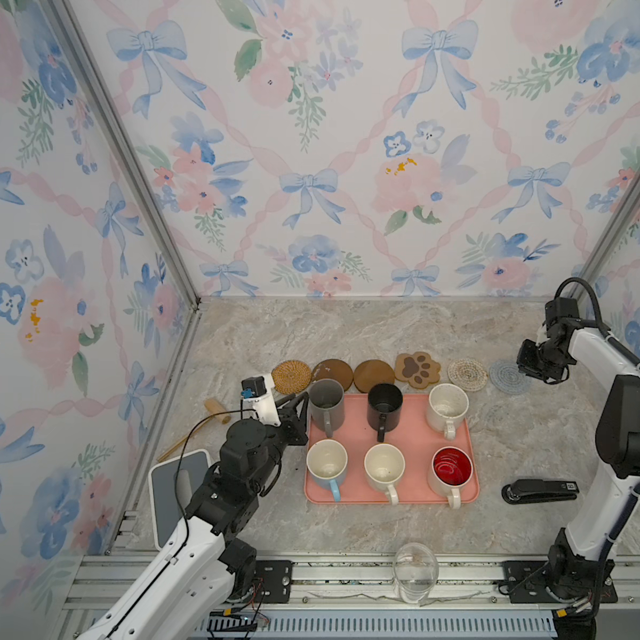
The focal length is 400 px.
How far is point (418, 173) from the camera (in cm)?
95.8
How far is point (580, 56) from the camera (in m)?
0.778
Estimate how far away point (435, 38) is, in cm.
76.2
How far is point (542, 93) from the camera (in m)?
0.831
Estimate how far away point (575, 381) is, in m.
1.046
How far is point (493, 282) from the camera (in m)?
1.221
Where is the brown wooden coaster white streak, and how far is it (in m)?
(335, 369), 1.058 m
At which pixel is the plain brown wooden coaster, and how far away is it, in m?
(367, 374), 1.050 m
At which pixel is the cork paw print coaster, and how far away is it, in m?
(418, 369), 1.062 m
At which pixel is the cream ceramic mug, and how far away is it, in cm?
(384, 464), 88.4 cm
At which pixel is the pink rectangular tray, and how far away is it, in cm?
(415, 437), 94.4 cm
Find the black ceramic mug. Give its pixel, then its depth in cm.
(384, 402), 93.8 cm
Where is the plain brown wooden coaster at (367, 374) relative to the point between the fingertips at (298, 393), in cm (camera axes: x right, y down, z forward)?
13.9, -1.6, 26.9
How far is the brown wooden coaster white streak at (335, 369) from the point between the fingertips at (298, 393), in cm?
28.4
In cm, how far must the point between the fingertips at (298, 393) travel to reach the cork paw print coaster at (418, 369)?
39.5
